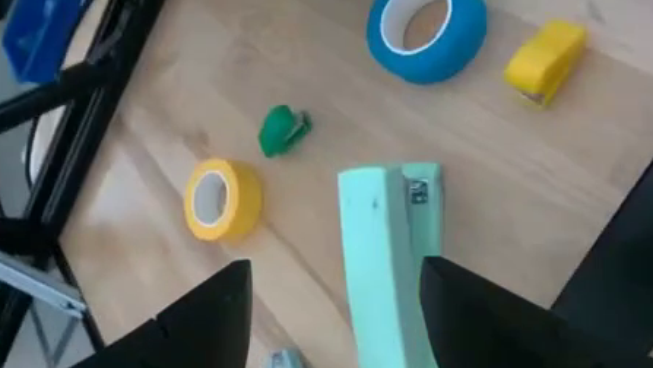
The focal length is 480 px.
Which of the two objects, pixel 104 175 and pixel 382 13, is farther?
pixel 104 175

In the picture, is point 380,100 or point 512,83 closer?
point 512,83

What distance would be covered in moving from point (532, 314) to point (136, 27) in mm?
481

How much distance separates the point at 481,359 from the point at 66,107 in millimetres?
559

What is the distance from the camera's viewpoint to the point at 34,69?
6.089 ft

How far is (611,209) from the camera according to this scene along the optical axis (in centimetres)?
22.0

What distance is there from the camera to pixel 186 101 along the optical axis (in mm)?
422

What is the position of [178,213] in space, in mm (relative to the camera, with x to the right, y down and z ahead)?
(-131, 26, 408)

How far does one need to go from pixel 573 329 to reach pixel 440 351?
0.098 ft

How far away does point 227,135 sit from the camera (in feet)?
1.256

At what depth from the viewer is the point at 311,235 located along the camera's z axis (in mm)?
318

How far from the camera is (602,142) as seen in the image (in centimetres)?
22.6

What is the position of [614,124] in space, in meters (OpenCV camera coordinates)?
(0.130, -0.027, 0.225)

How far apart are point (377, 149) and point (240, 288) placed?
21.9 cm

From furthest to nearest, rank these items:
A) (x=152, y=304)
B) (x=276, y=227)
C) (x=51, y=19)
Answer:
(x=51, y=19) > (x=152, y=304) > (x=276, y=227)

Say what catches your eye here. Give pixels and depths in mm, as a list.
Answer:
- mint stapler [395,278]: 225 mm

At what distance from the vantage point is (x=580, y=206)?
228 mm

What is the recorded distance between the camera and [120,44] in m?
0.462
